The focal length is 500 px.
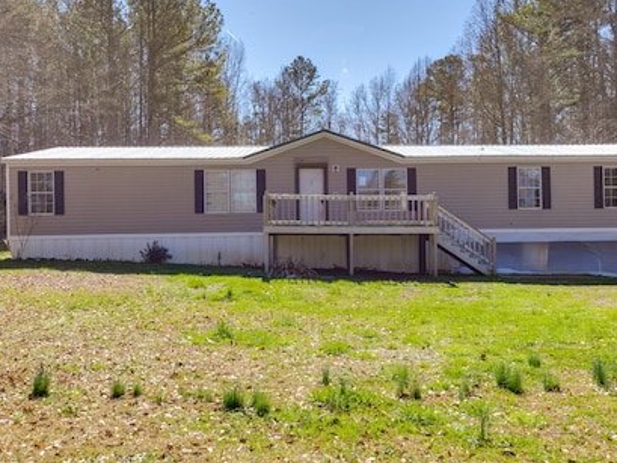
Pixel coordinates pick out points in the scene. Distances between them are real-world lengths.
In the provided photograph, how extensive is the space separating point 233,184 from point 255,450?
39.0ft

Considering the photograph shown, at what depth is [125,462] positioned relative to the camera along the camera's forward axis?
11.7 ft

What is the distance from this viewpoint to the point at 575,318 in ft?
24.9

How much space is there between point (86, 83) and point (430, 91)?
1877 centimetres

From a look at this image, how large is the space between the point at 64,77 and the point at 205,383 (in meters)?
23.0

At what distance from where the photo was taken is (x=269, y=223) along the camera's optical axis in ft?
42.5

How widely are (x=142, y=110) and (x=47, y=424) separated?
73.4 feet

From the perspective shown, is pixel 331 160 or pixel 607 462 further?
pixel 331 160

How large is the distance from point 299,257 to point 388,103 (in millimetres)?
22091

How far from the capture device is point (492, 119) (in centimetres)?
2486

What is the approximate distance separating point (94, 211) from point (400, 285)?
9285 millimetres

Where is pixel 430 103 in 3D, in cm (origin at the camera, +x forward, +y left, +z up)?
(3074, -781, 818)

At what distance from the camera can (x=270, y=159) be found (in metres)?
14.9

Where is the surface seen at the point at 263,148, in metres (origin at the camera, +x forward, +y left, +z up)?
(15.28, 1.35, 2.56)

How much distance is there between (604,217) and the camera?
47.1 ft

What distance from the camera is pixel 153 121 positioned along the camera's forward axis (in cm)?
2435

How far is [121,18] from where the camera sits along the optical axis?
23.4 m

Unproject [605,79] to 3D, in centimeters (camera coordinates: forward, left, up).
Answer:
(2152, -1373, 703)

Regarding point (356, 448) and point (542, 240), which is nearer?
point (356, 448)

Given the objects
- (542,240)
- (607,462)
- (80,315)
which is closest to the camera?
(607,462)

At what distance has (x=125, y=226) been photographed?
49.4ft

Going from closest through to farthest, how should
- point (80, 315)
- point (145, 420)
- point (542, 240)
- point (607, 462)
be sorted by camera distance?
point (607, 462)
point (145, 420)
point (80, 315)
point (542, 240)

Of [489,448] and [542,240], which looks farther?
[542,240]
